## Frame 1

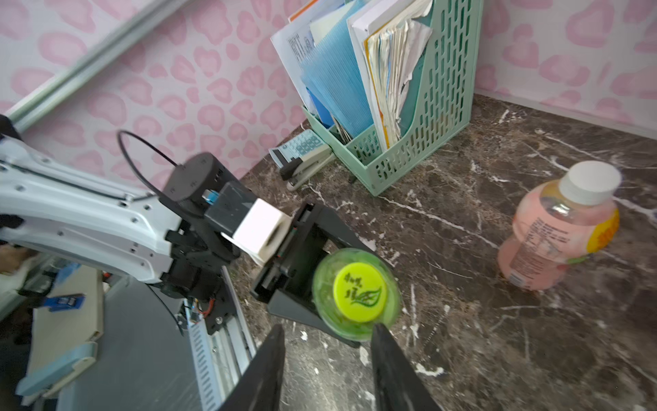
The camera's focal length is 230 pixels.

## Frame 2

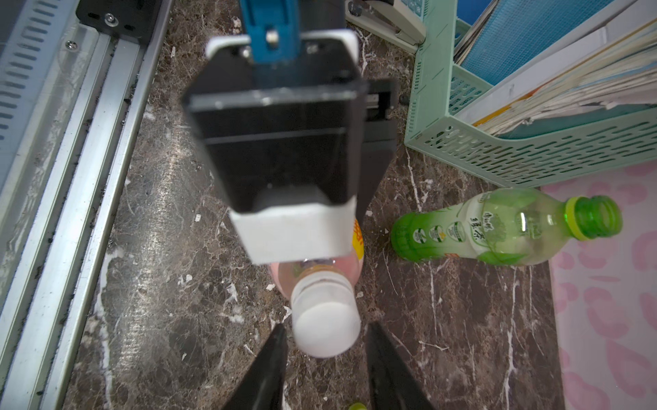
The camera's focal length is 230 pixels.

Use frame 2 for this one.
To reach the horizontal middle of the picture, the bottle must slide left.
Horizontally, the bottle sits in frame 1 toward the right.
